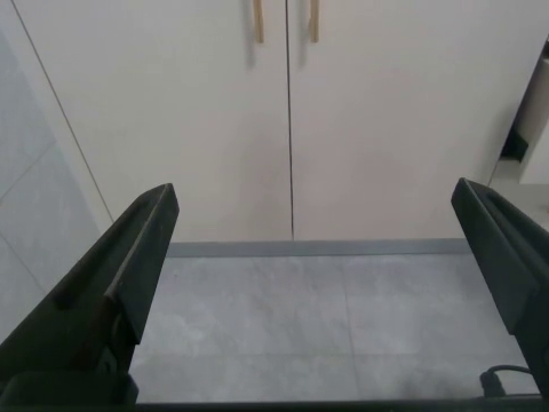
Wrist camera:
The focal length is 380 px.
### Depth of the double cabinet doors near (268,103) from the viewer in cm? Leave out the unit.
63.6

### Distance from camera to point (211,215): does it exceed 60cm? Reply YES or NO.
YES

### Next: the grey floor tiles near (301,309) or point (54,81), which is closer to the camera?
point (54,81)

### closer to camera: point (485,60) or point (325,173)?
point (485,60)

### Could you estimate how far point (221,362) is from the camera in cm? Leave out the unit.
76.2

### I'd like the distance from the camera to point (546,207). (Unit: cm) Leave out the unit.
79.0

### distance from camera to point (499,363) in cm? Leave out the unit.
73.3

